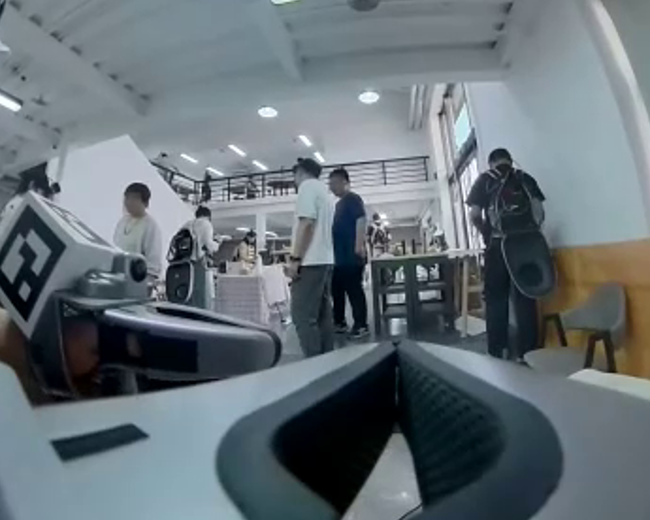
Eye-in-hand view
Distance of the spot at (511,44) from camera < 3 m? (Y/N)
Y
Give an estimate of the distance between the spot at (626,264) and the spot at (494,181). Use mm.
Straight line: 1053 mm.
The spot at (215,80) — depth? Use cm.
It's 251.1 cm away.
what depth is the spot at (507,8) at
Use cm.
Approximately 134.5 cm.
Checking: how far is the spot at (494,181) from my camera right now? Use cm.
The depth is 172.2 cm.
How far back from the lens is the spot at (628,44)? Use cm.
The spot at (628,44) sits about 65.8 cm away.
